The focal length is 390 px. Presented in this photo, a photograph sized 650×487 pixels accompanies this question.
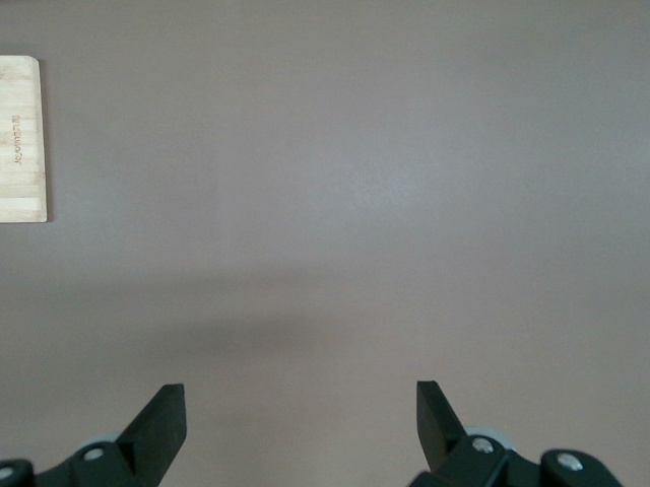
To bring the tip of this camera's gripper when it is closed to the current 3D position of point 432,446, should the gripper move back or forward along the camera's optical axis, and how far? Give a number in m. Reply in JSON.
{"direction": "back", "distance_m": 0.033}

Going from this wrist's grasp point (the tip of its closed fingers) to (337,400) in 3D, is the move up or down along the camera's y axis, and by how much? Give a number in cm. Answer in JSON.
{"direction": "down", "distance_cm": 18.5}

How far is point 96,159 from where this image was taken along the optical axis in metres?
0.59

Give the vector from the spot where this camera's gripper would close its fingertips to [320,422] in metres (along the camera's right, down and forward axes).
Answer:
(0.000, 0.221, 0.455)

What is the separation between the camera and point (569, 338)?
617 millimetres

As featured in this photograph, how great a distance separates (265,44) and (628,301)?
68.9 centimetres

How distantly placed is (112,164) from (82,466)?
58.4 centimetres

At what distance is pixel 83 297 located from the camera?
0.60 meters

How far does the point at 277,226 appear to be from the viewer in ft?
1.97

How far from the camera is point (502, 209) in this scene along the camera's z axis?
603 mm

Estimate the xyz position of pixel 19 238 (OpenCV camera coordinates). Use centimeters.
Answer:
(-46.8, -0.9, 59.2)

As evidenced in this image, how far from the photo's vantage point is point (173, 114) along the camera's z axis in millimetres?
586

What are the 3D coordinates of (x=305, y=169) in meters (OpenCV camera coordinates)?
(-0.034, -0.114, 0.594)

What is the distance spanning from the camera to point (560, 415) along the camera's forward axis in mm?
624

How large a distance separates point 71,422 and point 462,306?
0.64 meters

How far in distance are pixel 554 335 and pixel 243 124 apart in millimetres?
583

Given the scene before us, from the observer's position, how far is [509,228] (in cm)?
60.5

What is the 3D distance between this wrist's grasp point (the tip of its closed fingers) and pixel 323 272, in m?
0.44

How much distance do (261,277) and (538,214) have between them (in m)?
0.44

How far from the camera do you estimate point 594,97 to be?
594mm

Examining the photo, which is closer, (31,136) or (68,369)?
(31,136)

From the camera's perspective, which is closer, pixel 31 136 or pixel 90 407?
pixel 31 136

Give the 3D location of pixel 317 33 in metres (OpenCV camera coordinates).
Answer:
(-0.015, -0.315, 0.582)

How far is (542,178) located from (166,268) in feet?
1.95
